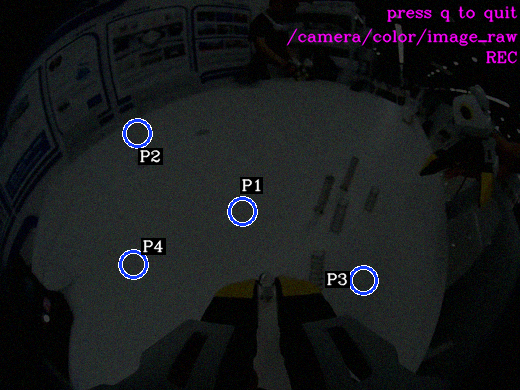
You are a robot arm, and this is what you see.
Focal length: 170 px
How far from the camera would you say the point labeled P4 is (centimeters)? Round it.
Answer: 16 cm
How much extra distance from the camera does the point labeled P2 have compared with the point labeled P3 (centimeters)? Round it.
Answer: 32 cm
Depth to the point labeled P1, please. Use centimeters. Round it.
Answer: 23 cm
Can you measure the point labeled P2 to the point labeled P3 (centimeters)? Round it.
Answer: 72 cm
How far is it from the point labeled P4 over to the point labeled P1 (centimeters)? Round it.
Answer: 17 cm
